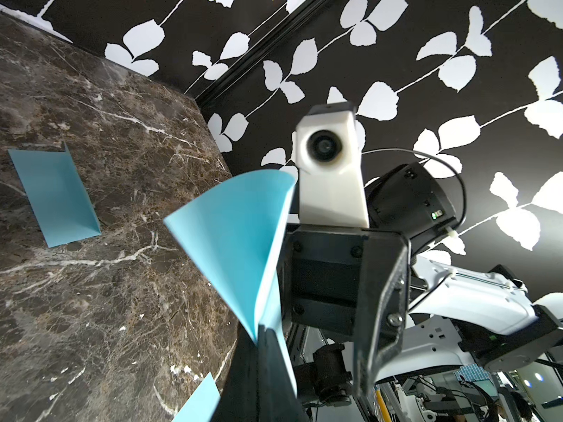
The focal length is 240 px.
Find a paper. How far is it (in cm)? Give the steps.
Position in the image: (57, 194)
Opposite edges: (38, 151), (76, 240)
Span in pixels = √((76 - 38)² + (240 - 151)²) = 97 px
Physical span ≈ 11.8 cm
Depth = focal length × physical span / span in pixels = 240 × 11.8 / 97 = 29.2 cm
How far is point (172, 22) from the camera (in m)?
0.536
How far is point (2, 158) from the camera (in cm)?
26.4
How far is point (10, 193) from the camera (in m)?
0.256
